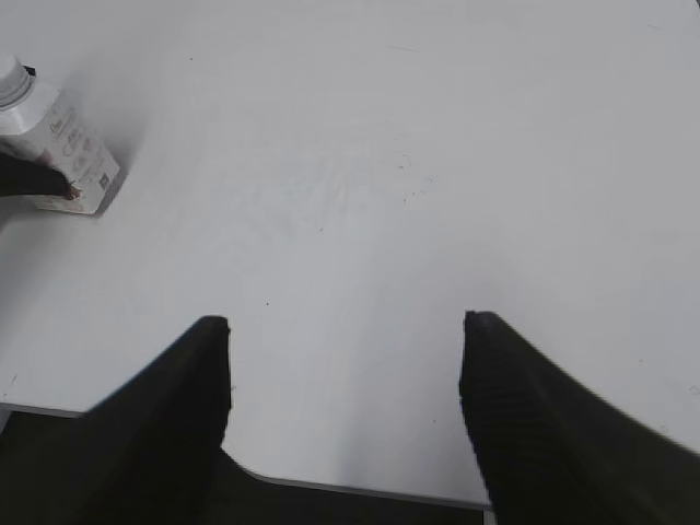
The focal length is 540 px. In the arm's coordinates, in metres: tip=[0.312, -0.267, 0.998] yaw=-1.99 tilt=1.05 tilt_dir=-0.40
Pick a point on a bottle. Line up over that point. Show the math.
Bottle: at (67, 153)
Going straight down, the gripper lands at: (354, 522)
Gap right in the image ≈ -0.212 m
Gap up in the image ≈ 0.246 m
Image right, in the arm's axes = (cos(yaw), sin(yaw)) = (cos(-1.99), sin(-1.99)) = (-0.407, -0.913)
Image up, in the arm's axes = (-sin(yaw), cos(yaw)) = (0.913, -0.407)
Move = gap right × image right + gap up × image up = -0.212 × (-0.407, -0.913) + 0.246 × (0.913, -0.407) = (0.311, 0.093) m
New position = tip + move = (0.312, -0.267) + (0.311, 0.093) = (0.623, -0.174) m
Length of the move = √(0.311² + 0.093²) = 0.325 m
Lined up before the move (within 0.02 m)? 0.325 ≥ 0.02, so no
